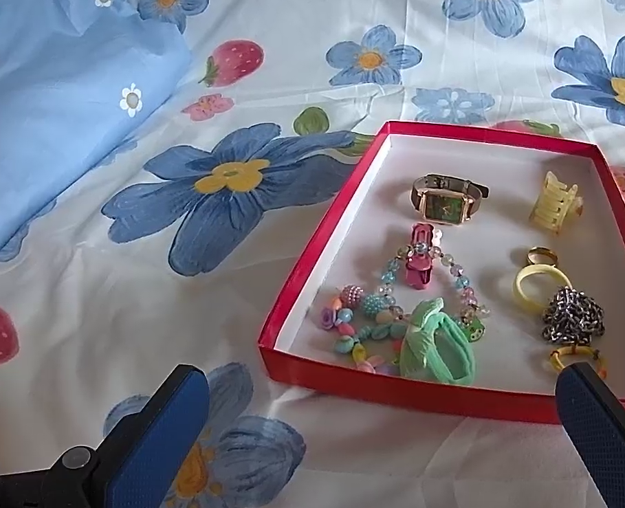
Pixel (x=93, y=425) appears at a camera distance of 9 inches.
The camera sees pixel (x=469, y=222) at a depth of 12 inches.
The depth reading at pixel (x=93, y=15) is 26 inches.
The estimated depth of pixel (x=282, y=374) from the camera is 8 inches.
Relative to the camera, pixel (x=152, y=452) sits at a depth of 3 inches.
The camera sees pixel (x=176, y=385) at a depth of 4 inches.
